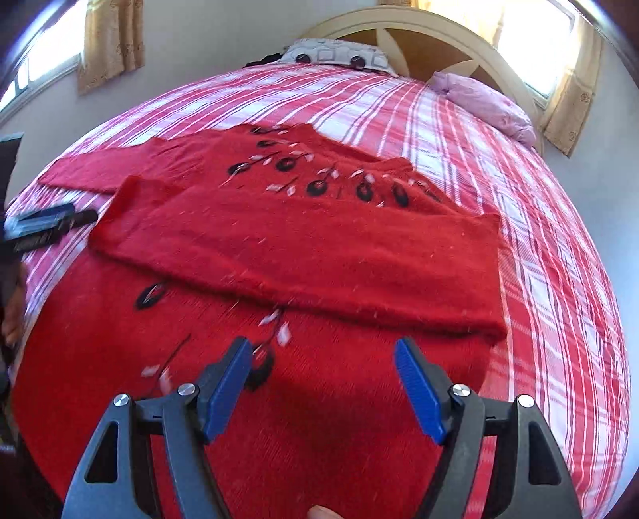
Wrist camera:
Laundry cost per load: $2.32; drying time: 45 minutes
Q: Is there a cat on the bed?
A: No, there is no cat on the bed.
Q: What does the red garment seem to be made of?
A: Knitted fabric
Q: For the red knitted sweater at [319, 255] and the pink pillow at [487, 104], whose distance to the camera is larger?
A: The pink pillow.
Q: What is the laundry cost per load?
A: $2.32
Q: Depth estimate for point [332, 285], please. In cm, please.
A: 16 cm.
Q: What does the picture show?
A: A red sweater with leaf-like decorations lies partly folded on a bed with striped bedding, with black and blue gripper jaws in front of it.
